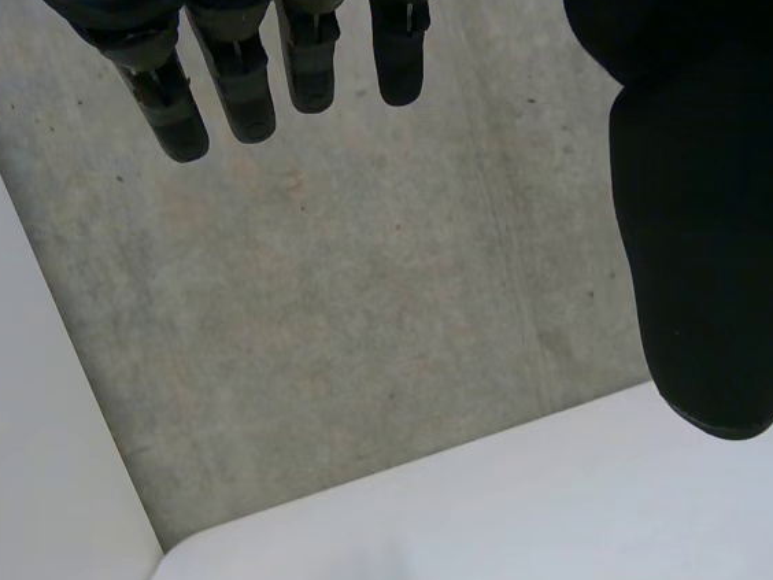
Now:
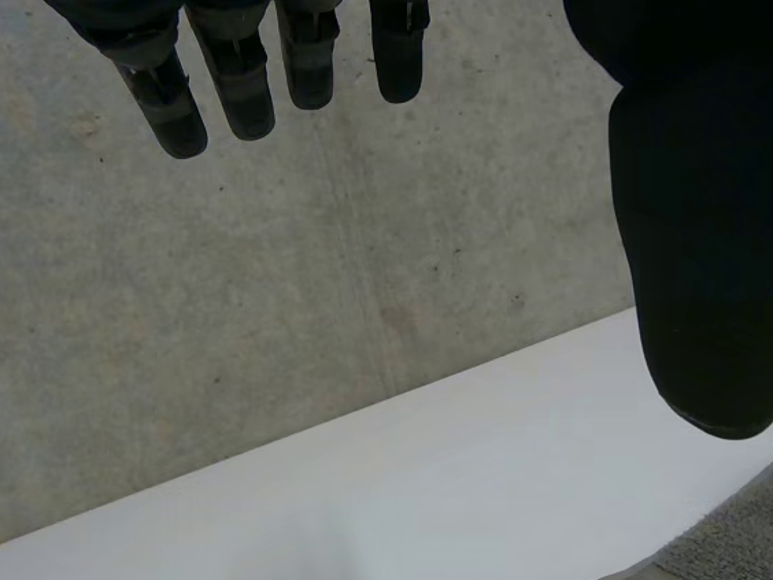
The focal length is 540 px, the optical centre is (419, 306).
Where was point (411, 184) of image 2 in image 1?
[568, 214]
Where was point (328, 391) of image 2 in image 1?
[488, 408]
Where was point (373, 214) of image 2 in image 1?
[532, 244]
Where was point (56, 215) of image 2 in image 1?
[268, 256]
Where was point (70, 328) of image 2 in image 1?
[277, 349]
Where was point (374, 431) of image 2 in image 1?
[533, 448]
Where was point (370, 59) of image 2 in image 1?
[531, 100]
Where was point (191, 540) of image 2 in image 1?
[378, 537]
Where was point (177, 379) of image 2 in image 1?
[359, 394]
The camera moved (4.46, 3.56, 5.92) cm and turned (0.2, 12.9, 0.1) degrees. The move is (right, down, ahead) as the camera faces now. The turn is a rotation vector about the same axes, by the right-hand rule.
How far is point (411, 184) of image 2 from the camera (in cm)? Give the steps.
Same point in image 1: (568, 214)
Lens distortion: small
Without the rotation = (568, 214) rotated by (-0.2, -12.9, -0.1) degrees = (443, 219)
Disparity in y = 219 - 184 = 35 px
Pixels from centre = 219 - 306 = -87 px
Depth = (focal length · move down - pixels from centre · move ahead) / disparity = (540 · 3.56 - (-87) · 5.92) / 35 = (1922.4 - (-515.04)) / 35 = 2437.44 / 35 = 69.6 cm
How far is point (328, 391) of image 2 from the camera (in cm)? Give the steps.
Same point in image 1: (488, 408)
Lens distortion: small
Without the rotation = (488, 408) rotated by (-0.2, -12.9, -0.1) degrees = (366, 410)
Disparity in x = 366 - 328 = 38 px
Pixels from centre = 366 - 419 = -53 px
Depth = (focal length · move right - pixels from centre · move ahead) / disparity = (540 · 4.46 - (-53) · 5.92) / 38 = (2408.4 - (-313.76)) / 38 = 2722.16 / 38 = 71.6 cm
